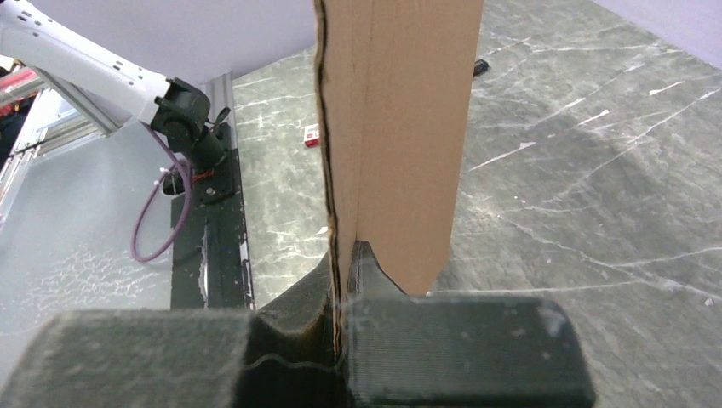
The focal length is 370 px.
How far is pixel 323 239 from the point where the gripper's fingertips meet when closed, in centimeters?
36.4

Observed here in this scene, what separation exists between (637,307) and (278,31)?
803 mm

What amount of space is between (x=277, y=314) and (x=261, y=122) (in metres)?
0.685

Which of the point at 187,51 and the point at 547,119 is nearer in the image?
the point at 547,119

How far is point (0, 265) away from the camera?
653mm

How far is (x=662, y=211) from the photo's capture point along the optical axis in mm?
409

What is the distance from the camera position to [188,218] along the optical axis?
596mm

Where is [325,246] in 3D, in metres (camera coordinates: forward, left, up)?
(0.500, 0.057, -0.059)

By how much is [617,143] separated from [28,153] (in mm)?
1216

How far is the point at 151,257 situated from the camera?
1.839 feet

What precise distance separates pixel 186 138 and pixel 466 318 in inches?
24.49

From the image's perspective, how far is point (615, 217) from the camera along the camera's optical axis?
418 mm

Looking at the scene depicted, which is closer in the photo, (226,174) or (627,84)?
(627,84)

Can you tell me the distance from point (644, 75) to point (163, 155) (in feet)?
2.730

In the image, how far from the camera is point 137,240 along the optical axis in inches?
23.60

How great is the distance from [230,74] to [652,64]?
0.806 metres

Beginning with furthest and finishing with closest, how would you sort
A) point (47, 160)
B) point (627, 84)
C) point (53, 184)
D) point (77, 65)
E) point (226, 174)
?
point (47, 160) → point (53, 184) → point (226, 174) → point (627, 84) → point (77, 65)

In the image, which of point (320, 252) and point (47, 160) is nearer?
point (320, 252)

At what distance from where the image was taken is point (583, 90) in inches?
21.48

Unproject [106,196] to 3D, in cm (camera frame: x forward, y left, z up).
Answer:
(69.4, 49.4, 1.1)

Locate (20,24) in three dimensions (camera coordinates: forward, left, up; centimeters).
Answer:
(45.2, 42.7, 22.0)

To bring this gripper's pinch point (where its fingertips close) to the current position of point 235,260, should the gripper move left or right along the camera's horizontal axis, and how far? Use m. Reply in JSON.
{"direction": "left", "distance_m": 0.182}

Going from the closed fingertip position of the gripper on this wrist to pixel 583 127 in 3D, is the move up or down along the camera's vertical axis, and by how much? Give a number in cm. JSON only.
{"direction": "up", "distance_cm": 12.1}

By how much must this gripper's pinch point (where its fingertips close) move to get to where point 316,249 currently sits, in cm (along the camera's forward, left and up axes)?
(35.0, 6.4, -4.5)

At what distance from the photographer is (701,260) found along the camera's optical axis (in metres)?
0.369

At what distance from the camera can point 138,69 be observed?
1.763ft

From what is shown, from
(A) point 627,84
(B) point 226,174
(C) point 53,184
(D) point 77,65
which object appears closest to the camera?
(D) point 77,65
